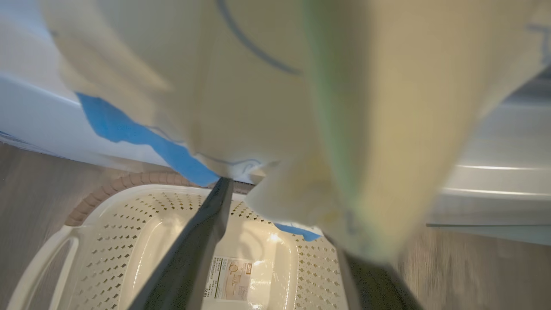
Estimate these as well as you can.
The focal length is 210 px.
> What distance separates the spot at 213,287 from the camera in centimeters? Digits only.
27.0
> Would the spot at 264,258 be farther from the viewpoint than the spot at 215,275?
Yes
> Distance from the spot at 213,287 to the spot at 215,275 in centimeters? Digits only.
1.4
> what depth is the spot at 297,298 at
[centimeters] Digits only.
27.7
